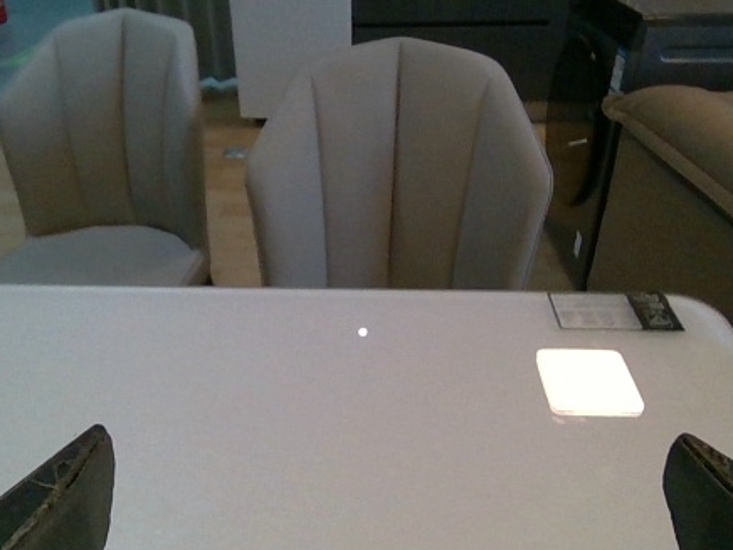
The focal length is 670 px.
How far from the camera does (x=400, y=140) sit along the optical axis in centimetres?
103.4

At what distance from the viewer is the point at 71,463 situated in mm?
85

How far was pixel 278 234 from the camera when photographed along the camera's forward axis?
997 millimetres

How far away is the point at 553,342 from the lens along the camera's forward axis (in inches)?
30.57

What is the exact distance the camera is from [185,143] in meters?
1.29

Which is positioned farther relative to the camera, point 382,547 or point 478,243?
point 478,243

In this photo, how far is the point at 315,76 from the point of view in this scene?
3.326 ft

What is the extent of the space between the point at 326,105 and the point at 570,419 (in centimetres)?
59.8

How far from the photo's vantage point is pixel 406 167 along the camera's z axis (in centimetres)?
103.9

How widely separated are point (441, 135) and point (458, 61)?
0.365ft

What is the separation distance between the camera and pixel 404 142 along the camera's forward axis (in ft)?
3.39

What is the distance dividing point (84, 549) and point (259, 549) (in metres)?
0.45

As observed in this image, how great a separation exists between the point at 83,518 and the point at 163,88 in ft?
4.22

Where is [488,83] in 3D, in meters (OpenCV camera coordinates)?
(0.179, -0.283, 1.013)

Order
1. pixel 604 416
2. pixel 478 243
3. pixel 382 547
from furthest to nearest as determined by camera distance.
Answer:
pixel 478 243 > pixel 604 416 > pixel 382 547

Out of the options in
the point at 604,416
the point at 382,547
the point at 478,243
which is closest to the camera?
the point at 382,547

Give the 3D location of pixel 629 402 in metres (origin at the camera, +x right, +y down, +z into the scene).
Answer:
(0.259, 0.127, 0.668)

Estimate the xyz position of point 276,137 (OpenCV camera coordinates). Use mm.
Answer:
(-133, -201, 985)

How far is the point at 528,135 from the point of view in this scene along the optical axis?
0.99 metres

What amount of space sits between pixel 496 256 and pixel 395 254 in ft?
0.54

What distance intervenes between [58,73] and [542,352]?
1.08 metres

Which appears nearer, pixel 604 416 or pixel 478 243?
pixel 604 416
